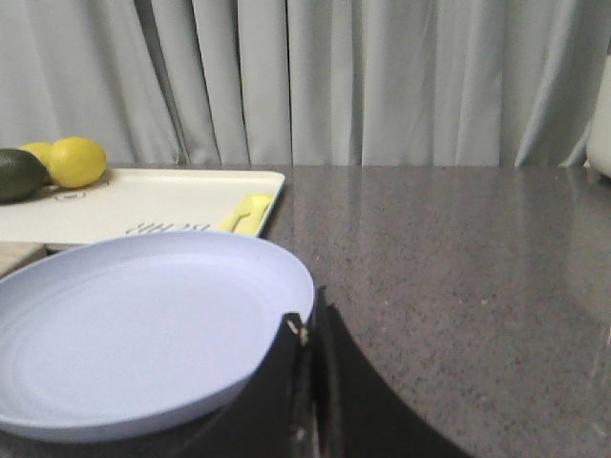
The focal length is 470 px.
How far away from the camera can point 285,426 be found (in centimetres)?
6.8

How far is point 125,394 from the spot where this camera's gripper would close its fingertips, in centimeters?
19.2

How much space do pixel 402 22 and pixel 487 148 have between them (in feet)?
0.744

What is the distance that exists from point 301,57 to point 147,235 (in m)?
0.412

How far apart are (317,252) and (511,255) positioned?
176 mm

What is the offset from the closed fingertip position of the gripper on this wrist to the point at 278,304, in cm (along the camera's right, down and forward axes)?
(-2.0, 3.1, 22.2)

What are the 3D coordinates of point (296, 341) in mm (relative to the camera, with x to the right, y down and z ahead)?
(-1, 25, 96)

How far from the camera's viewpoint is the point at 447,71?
0.694 metres

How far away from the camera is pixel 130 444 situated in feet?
0.781

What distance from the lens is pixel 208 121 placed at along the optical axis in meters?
0.767

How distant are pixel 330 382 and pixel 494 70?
695mm

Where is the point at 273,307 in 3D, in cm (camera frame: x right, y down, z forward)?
(-2.1, 6.5, 33.7)

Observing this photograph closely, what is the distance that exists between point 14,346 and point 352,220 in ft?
1.095

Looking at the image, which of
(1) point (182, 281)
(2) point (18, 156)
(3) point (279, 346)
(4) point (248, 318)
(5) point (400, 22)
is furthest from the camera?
(5) point (400, 22)

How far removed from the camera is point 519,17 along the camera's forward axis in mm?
654

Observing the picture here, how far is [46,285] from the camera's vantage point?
0.359 m

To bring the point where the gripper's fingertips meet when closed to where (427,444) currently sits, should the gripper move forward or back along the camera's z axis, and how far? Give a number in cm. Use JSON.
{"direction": "back", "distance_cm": 5.4}

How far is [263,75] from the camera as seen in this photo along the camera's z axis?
2.374 feet

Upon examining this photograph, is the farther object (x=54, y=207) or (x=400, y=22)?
(x=400, y=22)

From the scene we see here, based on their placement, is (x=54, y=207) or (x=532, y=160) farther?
(x=532, y=160)

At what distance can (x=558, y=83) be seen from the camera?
2.188 ft

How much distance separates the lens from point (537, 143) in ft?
2.364

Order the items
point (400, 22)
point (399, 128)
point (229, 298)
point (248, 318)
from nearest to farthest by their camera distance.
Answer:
point (248, 318) < point (229, 298) < point (400, 22) < point (399, 128)

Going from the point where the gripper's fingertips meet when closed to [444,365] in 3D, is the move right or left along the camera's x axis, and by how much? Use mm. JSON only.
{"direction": "right", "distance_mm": 83}

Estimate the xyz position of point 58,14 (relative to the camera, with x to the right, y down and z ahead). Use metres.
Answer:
(-0.366, -0.305, 0.712)

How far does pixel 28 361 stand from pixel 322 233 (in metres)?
0.281

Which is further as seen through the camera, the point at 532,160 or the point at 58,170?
the point at 532,160
